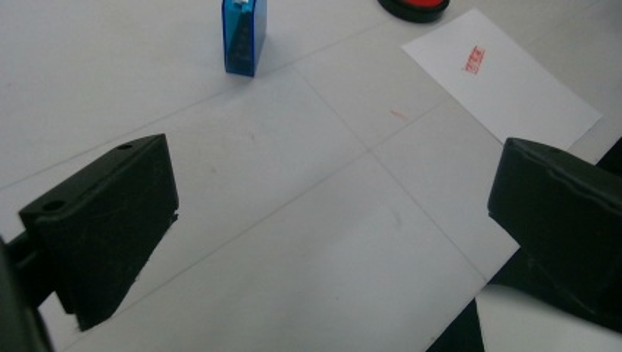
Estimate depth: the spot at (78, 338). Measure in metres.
about 0.142 m
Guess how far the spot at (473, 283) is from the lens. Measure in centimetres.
about 18.4 cm
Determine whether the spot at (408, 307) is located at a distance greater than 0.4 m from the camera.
no
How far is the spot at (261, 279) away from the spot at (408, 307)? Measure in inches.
about 3.2 in
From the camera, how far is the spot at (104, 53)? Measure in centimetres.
about 21.9 cm
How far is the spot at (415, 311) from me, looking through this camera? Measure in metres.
about 0.172 m
